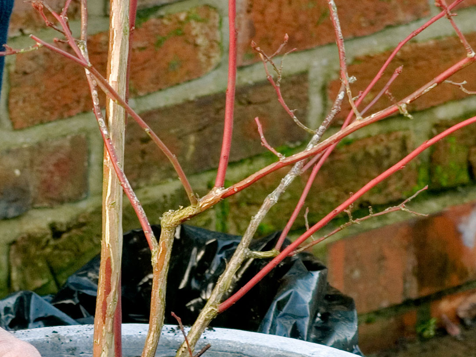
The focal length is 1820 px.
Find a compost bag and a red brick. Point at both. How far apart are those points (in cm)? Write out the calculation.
Compost bag: at (190, 290), depth ≈ 147.0 cm
Red brick: at (150, 66), depth ≈ 184.4 cm
Offset in the image plane ≈ 21.8 cm
Depth offset = 184.4 − 147.0 = 37.4 cm
Total distance = √(offset in the image plane² + depth offset²) = √(21.8² + 37.4²) = 43.3 cm
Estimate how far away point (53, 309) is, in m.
1.431
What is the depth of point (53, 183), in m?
1.849
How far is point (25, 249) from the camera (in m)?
1.855
